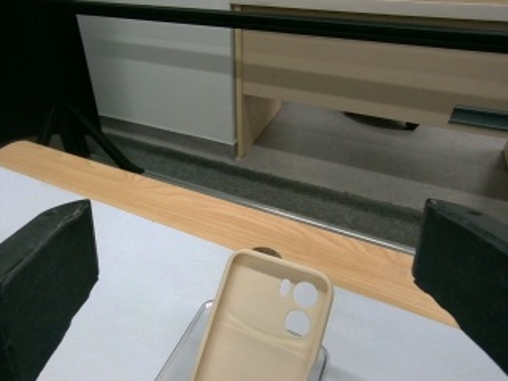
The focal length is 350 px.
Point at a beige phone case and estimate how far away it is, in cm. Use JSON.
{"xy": [261, 342], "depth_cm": 24.9}
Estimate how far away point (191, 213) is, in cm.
49.1
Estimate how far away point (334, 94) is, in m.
1.305
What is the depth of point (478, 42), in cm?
74.6
